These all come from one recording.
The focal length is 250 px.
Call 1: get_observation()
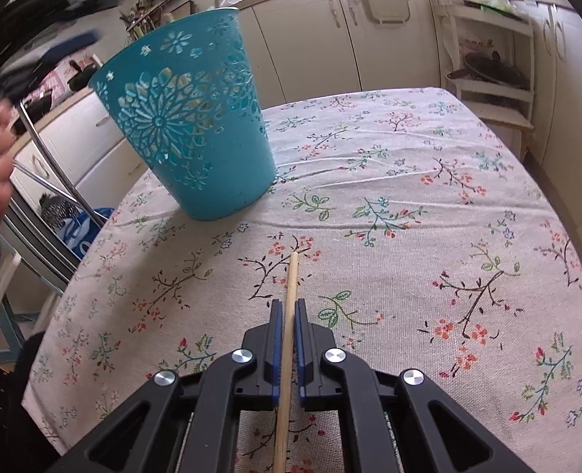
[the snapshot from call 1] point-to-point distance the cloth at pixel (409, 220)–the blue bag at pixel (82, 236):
78.7 cm.
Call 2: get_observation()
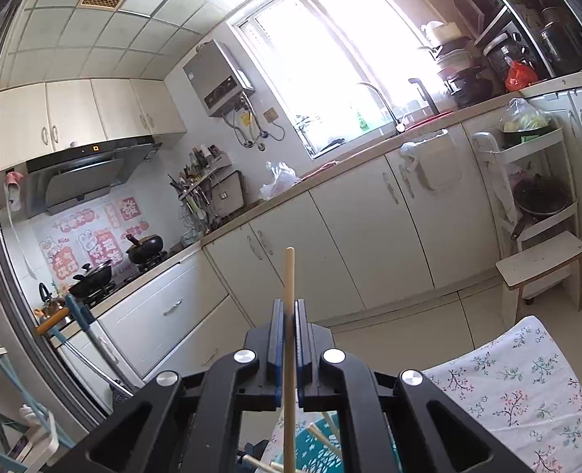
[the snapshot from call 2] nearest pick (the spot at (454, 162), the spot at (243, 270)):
The spot at (454, 162).
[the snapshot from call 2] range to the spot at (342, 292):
123.1 cm.
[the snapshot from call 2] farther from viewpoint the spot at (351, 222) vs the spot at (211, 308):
The spot at (211, 308).
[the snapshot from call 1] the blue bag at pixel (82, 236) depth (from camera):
53.5 cm.
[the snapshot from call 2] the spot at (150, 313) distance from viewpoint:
101.0 cm.
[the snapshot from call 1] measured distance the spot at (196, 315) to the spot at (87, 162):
121.0 cm.
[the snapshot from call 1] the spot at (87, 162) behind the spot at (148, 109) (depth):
71.5 cm.
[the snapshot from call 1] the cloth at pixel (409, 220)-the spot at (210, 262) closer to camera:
The cloth at pixel (409, 220).
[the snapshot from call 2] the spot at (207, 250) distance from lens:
145.6 cm.
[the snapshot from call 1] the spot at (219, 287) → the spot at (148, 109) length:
12.9 cm.
